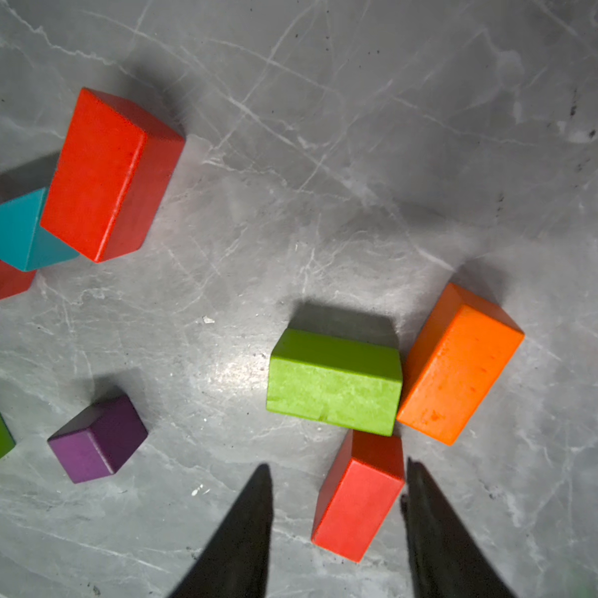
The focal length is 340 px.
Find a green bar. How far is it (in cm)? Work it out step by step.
Location: (334, 383)
Opposite edges: (269, 368), (400, 394)
Span in pixels = √((400 - 269)² + (394 - 368)²) = 134 px
True span ≈ 6.1 cm
Depth = focal length × true span / span in pixels = 340 × 6.1 / 134 = 15.5 cm
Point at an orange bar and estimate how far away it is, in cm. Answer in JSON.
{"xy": [458, 363], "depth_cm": 14.4}
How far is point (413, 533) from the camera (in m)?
0.072
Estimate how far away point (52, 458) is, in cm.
22.8
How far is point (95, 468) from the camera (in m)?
0.185
